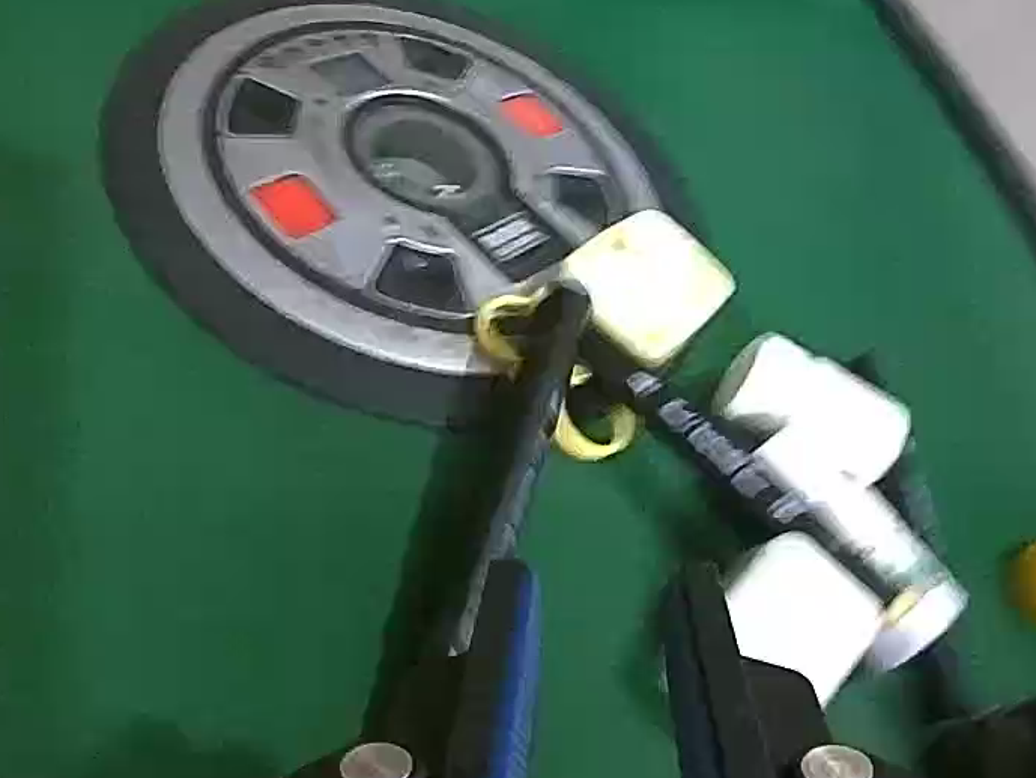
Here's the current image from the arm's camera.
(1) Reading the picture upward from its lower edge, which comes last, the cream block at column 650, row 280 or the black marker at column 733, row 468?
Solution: the cream block
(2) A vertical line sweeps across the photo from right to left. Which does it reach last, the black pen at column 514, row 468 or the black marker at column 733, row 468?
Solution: the black pen
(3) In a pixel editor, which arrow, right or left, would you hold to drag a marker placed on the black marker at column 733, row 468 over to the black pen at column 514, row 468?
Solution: left
